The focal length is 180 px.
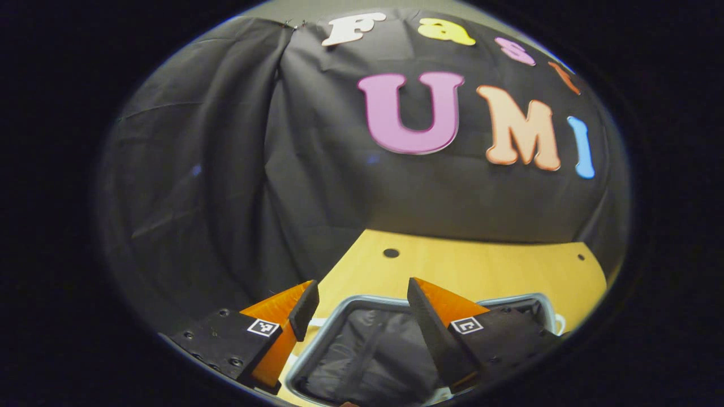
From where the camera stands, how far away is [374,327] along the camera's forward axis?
0.269m

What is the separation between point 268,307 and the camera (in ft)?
0.280

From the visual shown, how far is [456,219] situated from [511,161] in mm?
290

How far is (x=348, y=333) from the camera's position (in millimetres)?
258

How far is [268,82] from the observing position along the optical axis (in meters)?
0.475

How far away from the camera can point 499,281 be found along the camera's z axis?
14.08 inches

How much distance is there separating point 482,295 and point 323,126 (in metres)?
0.740

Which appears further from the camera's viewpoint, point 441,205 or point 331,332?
point 441,205

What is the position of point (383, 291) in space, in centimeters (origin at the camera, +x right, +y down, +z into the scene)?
(5.1, 23.3, 39.4)

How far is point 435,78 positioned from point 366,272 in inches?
26.21

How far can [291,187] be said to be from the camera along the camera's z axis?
67.9 cm

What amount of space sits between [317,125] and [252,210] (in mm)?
439

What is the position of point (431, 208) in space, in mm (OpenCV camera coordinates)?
(227, 5, 560)

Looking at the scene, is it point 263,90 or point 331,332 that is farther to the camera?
point 263,90

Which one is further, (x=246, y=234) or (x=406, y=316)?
(x=246, y=234)

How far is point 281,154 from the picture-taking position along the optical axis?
629 millimetres

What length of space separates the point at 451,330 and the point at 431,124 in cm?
53.3

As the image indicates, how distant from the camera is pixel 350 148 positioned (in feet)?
1.812

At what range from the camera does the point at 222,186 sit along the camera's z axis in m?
0.510

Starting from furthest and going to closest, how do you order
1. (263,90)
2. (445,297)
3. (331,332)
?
(263,90)
(331,332)
(445,297)

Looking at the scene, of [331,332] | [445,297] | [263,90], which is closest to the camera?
[445,297]

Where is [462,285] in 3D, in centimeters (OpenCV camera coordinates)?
(26.1, 23.0, 37.9)

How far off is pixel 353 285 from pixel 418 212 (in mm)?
335
